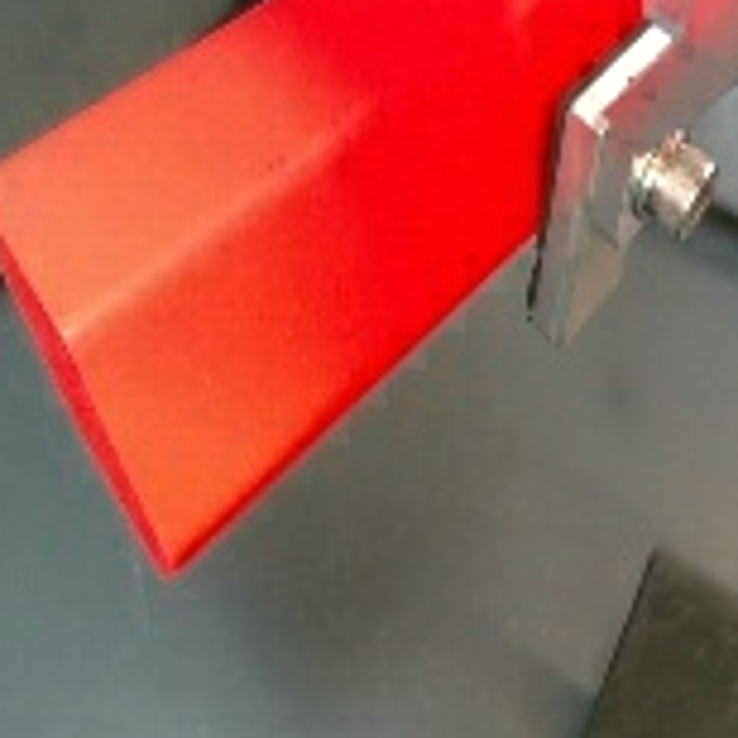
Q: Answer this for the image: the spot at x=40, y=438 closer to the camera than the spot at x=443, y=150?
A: no
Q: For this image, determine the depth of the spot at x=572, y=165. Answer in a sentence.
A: The depth is 11.3 cm.
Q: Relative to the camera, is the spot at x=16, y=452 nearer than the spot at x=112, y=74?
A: yes
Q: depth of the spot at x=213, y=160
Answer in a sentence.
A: It's about 10.4 cm away.
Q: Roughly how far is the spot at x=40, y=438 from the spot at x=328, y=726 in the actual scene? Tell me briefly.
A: About 10.6 cm apart.
